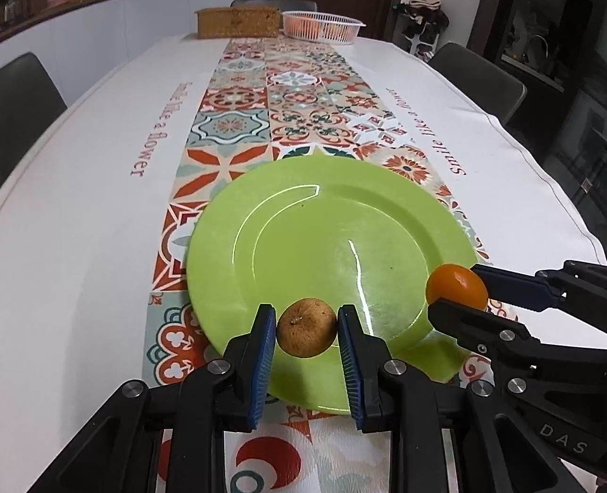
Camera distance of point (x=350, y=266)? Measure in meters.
0.209
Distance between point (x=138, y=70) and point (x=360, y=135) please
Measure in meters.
0.535
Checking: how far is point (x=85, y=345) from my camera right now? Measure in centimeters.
15.0
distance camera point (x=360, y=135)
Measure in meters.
0.343
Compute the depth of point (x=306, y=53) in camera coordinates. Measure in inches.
23.5
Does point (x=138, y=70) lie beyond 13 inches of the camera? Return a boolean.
True
